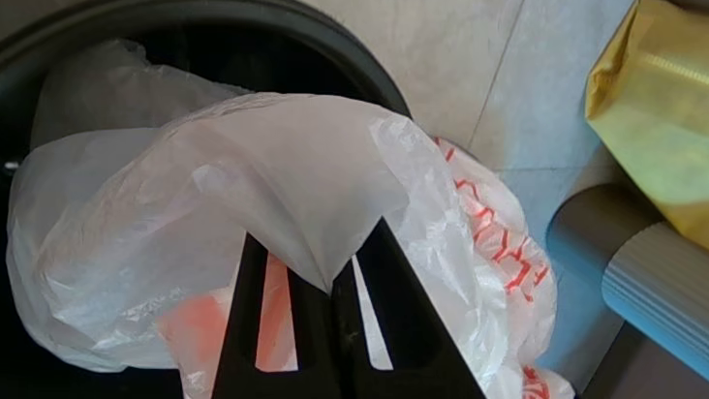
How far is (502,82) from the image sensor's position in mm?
740

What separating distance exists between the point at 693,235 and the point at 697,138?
136 millimetres

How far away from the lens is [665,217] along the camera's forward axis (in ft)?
2.91

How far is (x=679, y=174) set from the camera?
0.80m

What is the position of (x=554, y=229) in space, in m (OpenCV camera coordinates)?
(0.270, 0.041, 0.935)

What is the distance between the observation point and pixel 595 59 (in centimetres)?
80.8

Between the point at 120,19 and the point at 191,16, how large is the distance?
2.5cm

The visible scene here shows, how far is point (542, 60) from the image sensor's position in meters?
0.76

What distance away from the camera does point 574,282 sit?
1.07 metres

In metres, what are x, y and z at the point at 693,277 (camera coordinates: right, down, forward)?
(0.387, 0.091, 0.807)

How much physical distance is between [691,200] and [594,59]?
0.653 feet

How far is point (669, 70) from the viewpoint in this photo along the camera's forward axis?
75.0 centimetres

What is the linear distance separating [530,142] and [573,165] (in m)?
0.11

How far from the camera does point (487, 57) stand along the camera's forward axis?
0.71 metres

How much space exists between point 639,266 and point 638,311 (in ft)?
0.19

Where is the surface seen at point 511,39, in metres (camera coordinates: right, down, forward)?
(0.163, -0.171, 0.714)

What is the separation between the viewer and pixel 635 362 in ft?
4.08
